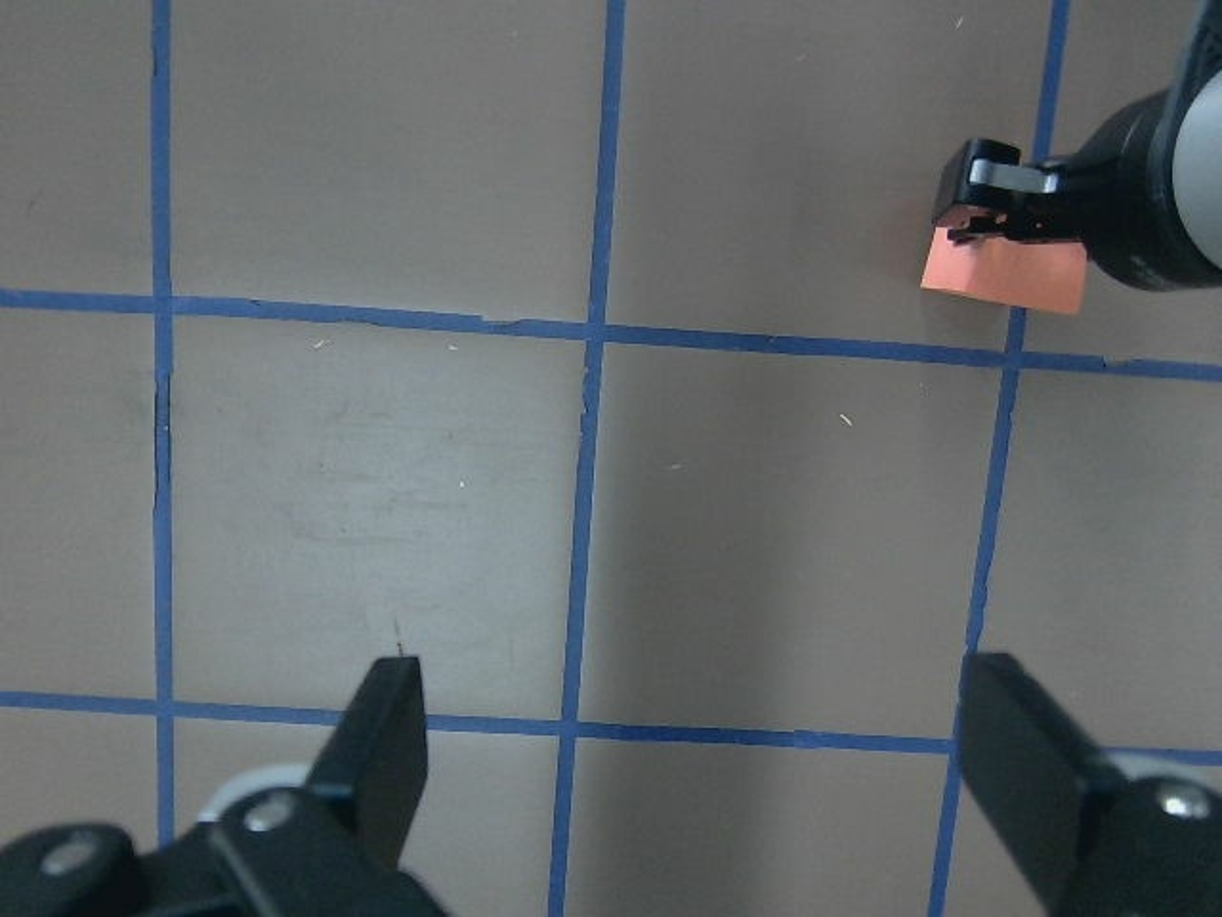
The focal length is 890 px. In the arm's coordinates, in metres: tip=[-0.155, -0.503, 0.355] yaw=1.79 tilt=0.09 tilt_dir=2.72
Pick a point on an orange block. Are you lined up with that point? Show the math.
Orange block: at (1003, 272)
Where the gripper would land: (628, 440)
Gap right in the image ≈ 0.186 m
Gap up in the image ≈ 0.088 m
Image right, in the arm's axes = (cos(yaw), sin(yaw)) = (cos(1.79), sin(1.79)) = (-0.217, 0.976)
Image up, in the arm's axes = (-sin(yaw), cos(yaw)) = (-0.976, -0.217)
Move = gap right × image right + gap up × image up = 0.186 × (-0.217, 0.976) + 0.088 × (-0.976, -0.217) = (-0.126, 0.162) m
Target = tip + move = (-0.155, -0.503) + (-0.126, 0.162) = (-0.281, -0.341) m
Distance to move = √((-0.126)² + 0.162²) = 0.205 m
Lined up (within 0.02 m)? 0.205 ≥ 0.02, so no
